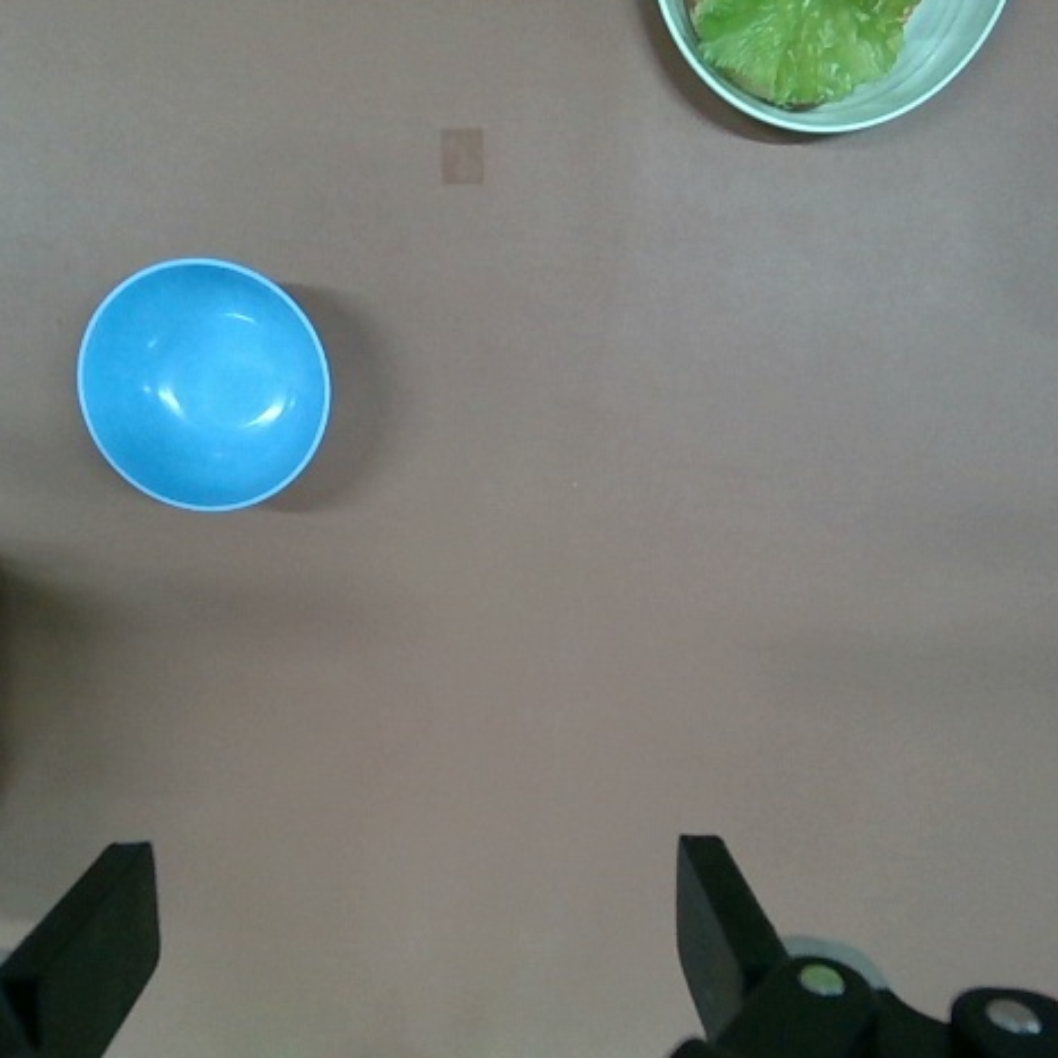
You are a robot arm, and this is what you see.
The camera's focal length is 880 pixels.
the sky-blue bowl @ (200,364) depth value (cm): 51.0
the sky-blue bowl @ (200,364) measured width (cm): 13.3
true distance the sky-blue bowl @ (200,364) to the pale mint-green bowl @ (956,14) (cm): 46.0
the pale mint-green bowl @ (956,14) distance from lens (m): 0.472
